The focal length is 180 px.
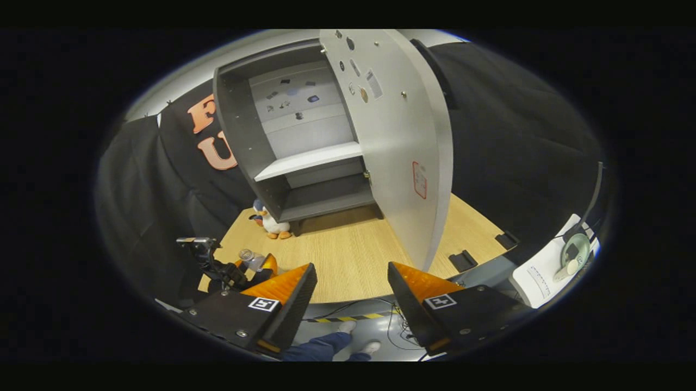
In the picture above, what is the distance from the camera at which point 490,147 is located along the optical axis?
799 mm

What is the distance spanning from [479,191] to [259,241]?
147.1 cm

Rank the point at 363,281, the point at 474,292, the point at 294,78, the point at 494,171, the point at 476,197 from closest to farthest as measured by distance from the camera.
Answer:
the point at 474,292
the point at 363,281
the point at 294,78
the point at 494,171
the point at 476,197

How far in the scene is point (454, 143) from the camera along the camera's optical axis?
103.8 cm

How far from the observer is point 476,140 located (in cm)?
87.3

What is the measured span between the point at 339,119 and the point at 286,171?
439mm

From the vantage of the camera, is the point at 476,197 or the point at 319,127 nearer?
the point at 319,127

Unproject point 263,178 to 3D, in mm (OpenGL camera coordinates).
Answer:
(-307, 88, -562)

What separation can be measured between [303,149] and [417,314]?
89.2cm

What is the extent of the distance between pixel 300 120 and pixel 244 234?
0.75 metres

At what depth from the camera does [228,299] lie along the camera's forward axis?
6.3 centimetres

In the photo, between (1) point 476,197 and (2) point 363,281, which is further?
(1) point 476,197

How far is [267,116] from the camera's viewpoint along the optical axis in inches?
27.63

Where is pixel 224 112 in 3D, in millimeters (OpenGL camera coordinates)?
(-409, 327, -383)

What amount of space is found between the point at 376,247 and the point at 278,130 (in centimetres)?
75.8

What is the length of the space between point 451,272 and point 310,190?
764mm

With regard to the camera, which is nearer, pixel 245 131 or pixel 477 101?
pixel 245 131

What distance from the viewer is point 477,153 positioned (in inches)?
35.88

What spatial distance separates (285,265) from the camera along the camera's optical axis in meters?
0.57

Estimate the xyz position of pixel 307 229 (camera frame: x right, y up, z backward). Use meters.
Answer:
(-0.186, -0.153, -0.748)

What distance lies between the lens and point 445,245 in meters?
0.46

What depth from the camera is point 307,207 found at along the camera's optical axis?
2.399ft

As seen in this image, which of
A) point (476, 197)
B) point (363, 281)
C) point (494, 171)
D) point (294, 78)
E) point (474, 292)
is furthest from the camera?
point (476, 197)
